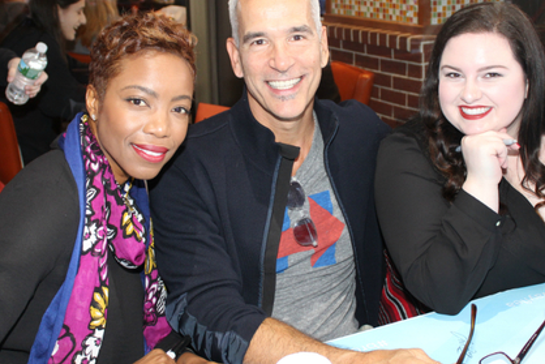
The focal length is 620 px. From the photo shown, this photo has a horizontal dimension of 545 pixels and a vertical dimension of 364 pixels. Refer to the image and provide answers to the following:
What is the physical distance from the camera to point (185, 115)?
5.48 ft

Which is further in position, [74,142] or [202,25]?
[202,25]

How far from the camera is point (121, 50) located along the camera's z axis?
154 cm

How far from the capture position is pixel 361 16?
4.24 metres

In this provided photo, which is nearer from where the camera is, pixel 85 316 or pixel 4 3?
pixel 85 316

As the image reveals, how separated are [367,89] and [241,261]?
73.0 inches

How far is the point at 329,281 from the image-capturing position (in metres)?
1.90

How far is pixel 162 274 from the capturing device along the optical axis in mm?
1724

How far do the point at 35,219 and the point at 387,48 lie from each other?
3125 mm

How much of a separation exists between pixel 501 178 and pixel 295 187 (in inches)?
23.2

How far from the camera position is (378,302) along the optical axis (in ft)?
6.78

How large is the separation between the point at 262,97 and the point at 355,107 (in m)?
0.40

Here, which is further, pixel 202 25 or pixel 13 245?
pixel 202 25

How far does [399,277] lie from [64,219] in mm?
1081

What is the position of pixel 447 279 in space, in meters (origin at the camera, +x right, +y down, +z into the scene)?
(0.43, 0.24, 1.51)

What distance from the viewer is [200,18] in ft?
11.6

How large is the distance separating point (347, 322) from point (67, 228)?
0.95 m

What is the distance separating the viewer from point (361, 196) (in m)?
1.95

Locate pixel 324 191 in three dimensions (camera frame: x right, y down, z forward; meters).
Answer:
(0.16, 0.03, 1.92)

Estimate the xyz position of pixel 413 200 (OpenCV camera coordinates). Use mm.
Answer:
(388, 50, 1695)

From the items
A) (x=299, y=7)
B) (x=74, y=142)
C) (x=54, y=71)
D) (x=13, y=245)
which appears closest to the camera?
(x=13, y=245)

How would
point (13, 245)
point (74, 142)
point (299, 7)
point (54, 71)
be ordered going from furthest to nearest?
point (54, 71)
point (299, 7)
point (74, 142)
point (13, 245)

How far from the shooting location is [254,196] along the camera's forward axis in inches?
71.5
